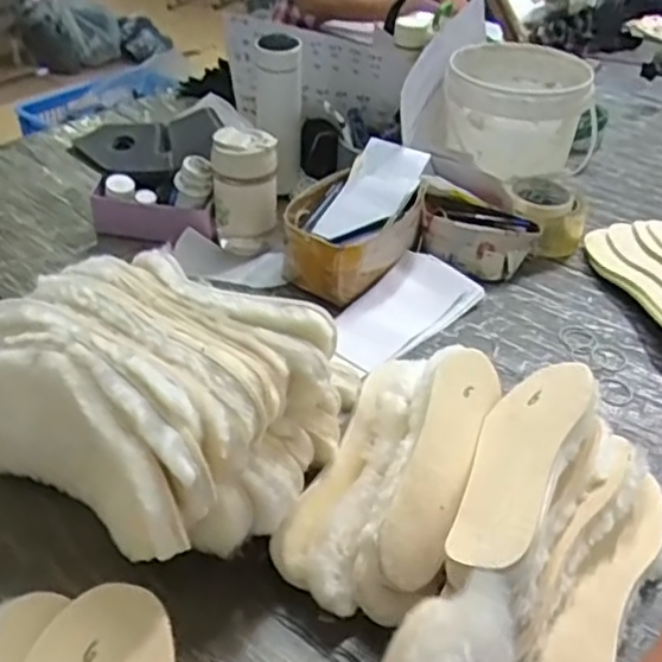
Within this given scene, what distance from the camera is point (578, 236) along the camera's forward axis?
3.368 feet

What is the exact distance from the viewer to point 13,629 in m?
0.54

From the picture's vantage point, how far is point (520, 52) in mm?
1105

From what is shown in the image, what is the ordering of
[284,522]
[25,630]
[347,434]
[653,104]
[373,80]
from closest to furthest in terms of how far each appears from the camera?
[25,630] → [284,522] → [347,434] → [373,80] → [653,104]

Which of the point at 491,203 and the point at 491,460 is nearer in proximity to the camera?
the point at 491,460

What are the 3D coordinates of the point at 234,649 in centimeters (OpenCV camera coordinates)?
(-7.3, 24.2, 57.1)

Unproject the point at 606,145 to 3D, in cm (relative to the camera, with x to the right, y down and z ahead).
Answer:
(49.7, -33.5, 132.5)

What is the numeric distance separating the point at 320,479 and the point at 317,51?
0.66 m

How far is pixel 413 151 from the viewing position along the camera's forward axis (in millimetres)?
993

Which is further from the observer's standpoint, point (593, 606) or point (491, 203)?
point (491, 203)

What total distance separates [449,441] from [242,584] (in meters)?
0.21

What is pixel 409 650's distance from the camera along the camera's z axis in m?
0.21

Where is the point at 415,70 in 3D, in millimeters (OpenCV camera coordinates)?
(118, -363, 1027)

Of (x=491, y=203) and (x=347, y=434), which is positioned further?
(x=491, y=203)

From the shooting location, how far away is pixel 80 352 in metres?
0.56

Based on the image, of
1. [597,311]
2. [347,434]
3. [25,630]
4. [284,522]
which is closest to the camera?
[25,630]

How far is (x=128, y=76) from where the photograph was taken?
1.79 metres

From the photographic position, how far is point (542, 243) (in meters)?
1.01

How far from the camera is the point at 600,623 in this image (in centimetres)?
57.9

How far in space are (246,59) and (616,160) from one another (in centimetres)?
65.7

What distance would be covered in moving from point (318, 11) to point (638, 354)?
3.394ft

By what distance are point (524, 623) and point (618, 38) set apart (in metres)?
1.35

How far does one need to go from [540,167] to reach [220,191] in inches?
18.06
